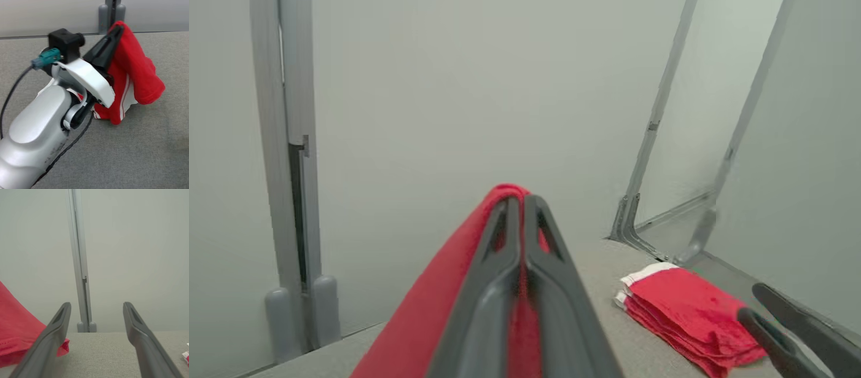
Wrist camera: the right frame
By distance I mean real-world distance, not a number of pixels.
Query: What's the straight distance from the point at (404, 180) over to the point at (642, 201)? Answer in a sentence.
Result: Going straight from the point at (404, 180) to the point at (642, 201) covers 0.890 metres.
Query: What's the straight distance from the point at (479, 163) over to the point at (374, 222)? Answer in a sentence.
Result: Going straight from the point at (479, 163) to the point at (374, 222) covers 0.236 metres.
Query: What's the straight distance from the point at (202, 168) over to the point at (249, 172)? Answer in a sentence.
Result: Going straight from the point at (202, 168) to the point at (249, 172) covers 0.053 metres.
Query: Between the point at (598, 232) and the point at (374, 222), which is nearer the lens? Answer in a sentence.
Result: In the depth comparison of the point at (374, 222) and the point at (598, 232), the closer one is the point at (374, 222).
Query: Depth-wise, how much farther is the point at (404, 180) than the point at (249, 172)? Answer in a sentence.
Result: The additional distance from the camera to the point at (404, 180), beyond the point at (249, 172), is 0.166 metres.
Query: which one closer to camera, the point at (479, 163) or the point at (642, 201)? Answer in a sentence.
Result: Comparing the point at (479, 163) and the point at (642, 201), the smaller distance from the camera belongs to the point at (479, 163).
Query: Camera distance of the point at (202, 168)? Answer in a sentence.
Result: In camera coordinates, the point at (202, 168) has a depth of 0.456 metres.
